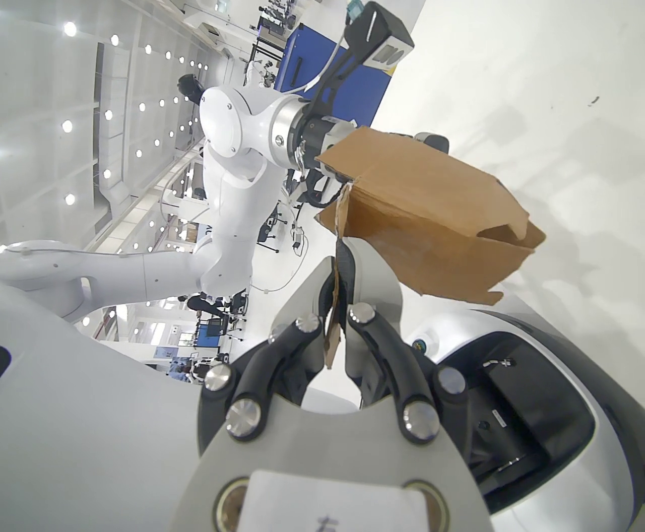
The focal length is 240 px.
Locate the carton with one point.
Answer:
(433, 211)

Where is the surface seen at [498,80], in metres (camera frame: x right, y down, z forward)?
(0.243, -0.255, 0.332)

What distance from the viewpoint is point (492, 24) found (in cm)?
35.4

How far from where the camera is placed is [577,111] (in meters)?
0.241

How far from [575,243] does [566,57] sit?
0.732 feet

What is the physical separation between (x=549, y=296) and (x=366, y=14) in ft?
0.999

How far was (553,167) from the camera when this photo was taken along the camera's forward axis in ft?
0.837

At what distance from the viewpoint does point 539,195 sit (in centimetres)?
26.4

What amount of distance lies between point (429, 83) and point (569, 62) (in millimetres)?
255

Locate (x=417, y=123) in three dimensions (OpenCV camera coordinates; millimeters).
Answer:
(177, -267, 474)

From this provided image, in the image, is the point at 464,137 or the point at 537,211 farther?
the point at 464,137

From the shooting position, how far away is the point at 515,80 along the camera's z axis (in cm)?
30.8

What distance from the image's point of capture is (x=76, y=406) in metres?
0.208

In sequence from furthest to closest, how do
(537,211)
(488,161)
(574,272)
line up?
(488,161) → (537,211) → (574,272)

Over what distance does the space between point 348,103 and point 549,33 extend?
1.162 m

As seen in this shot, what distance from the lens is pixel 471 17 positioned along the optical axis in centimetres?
39.4

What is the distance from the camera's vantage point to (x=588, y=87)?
0.232m

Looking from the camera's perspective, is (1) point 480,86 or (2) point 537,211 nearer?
(2) point 537,211
